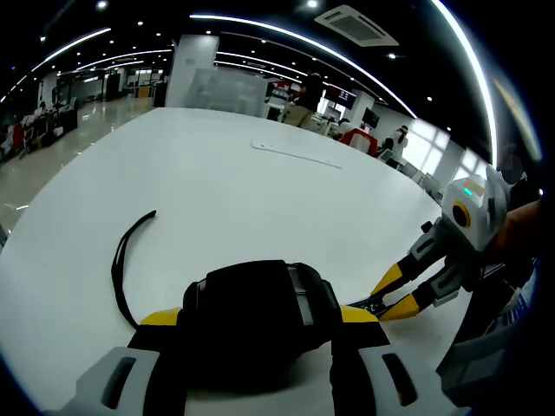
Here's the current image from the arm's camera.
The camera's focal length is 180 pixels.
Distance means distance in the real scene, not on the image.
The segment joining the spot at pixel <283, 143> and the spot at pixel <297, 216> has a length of 0.40 meters.
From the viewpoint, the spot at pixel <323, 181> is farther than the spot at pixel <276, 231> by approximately 0.18 meters.
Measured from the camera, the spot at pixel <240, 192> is 0.27 meters away.
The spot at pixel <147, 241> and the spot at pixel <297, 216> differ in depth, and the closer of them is the spot at pixel <147, 241>.
